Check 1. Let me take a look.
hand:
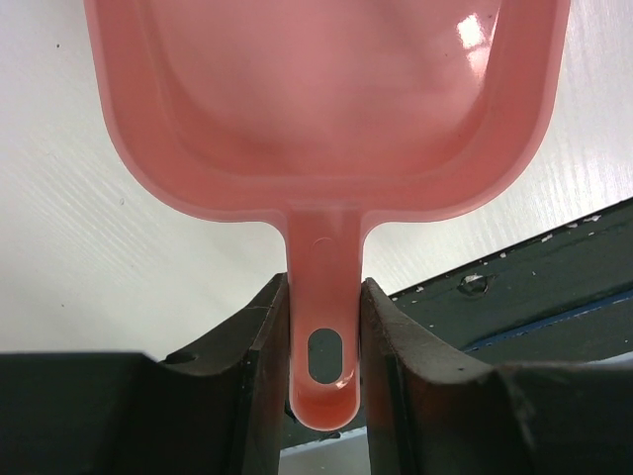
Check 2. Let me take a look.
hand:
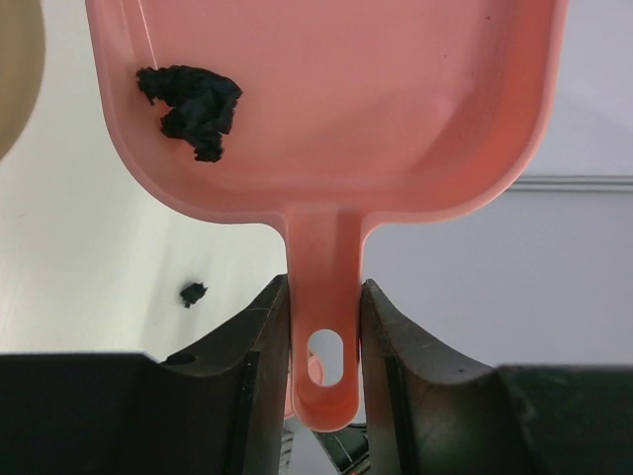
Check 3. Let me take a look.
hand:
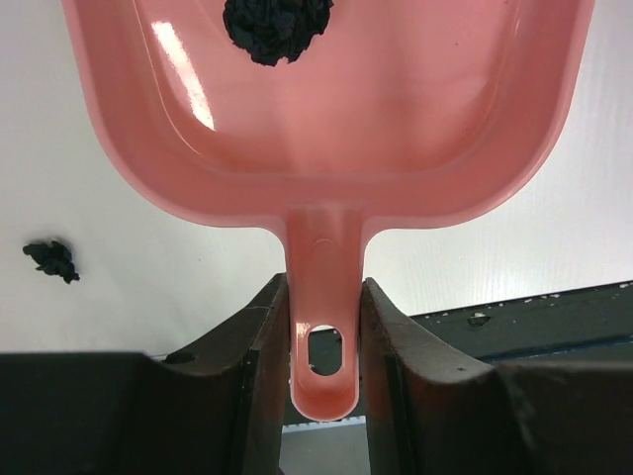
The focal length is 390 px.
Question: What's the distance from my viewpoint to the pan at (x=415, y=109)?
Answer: 5.2 inches

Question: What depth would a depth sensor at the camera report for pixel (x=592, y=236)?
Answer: 11.9 inches

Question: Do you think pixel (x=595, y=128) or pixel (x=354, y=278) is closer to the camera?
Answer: Pixel (x=354, y=278)

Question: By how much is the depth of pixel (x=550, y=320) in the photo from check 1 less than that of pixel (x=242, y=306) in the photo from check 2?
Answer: 23.4 inches

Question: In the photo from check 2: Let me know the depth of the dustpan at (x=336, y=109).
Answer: 5.4 inches

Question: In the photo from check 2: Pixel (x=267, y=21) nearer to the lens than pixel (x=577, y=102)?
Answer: Yes

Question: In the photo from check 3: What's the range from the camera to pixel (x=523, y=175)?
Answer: 4.5 inches

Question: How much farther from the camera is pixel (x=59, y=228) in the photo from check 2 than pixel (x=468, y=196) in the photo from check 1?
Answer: 13.7 inches

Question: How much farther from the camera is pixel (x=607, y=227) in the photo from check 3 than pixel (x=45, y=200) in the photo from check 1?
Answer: 4.3 inches

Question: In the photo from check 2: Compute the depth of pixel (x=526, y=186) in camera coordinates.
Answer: 38.0 inches

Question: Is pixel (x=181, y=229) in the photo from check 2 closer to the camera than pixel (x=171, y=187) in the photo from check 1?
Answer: No

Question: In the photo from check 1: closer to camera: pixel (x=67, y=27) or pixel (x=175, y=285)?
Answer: Pixel (x=67, y=27)

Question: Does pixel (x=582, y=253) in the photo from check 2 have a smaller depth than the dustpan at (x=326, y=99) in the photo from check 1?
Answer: No

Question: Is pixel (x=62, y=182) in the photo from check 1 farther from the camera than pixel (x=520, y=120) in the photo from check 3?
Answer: Yes

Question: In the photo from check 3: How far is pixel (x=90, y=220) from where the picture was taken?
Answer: 12.2 inches

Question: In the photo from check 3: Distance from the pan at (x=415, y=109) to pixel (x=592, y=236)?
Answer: 10.0 inches

